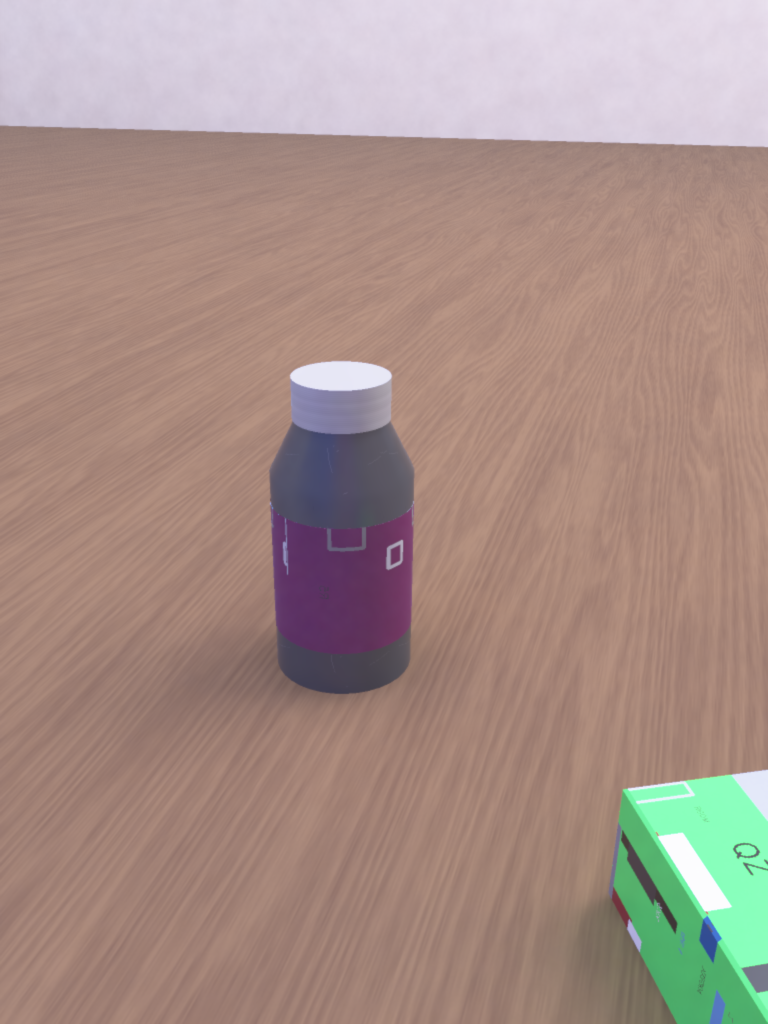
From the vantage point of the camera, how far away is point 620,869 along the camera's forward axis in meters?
0.23

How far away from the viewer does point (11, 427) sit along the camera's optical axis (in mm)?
532

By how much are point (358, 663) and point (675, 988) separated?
5.27 inches

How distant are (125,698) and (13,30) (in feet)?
10.91

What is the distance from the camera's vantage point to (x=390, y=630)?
1.001ft

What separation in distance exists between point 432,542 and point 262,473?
0.11m

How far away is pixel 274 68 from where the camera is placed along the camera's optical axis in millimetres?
2842

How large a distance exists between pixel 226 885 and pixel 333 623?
0.09m

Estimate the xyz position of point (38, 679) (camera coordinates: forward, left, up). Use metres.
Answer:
(0.314, 0.112, -0.054)

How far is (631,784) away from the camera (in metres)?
0.27

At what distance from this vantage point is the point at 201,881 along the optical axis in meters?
0.24

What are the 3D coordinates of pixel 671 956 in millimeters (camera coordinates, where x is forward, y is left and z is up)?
(202, -60, -92)

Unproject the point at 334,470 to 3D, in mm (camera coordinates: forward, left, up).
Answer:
(280, 14, 12)

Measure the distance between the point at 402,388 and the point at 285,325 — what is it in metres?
0.18

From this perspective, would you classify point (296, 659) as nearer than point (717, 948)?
No

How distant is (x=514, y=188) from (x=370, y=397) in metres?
1.45

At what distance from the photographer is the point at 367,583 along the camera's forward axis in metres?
0.29

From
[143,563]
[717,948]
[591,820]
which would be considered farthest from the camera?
[143,563]

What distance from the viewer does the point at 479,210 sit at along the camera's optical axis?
136.0cm

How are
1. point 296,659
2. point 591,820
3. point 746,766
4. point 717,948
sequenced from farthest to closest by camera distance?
point 296,659 > point 746,766 > point 591,820 > point 717,948

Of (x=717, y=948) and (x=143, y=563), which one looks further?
(x=143, y=563)

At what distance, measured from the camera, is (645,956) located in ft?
0.70

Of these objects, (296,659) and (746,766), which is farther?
(296,659)
